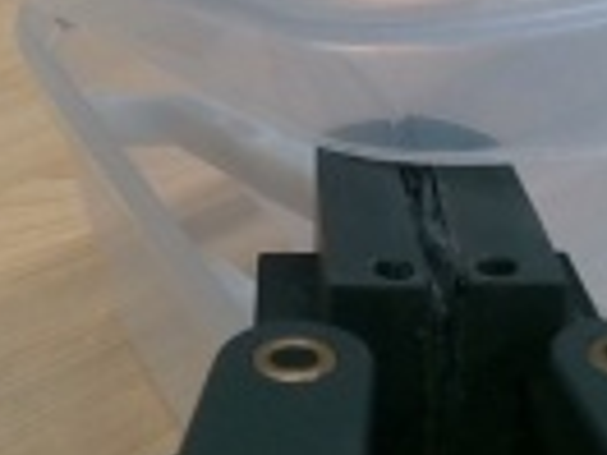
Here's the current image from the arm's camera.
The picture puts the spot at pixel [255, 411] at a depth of 6.8 cm.
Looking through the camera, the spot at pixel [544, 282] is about 8.1 cm away.
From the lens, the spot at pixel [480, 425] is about 8.4 cm away.
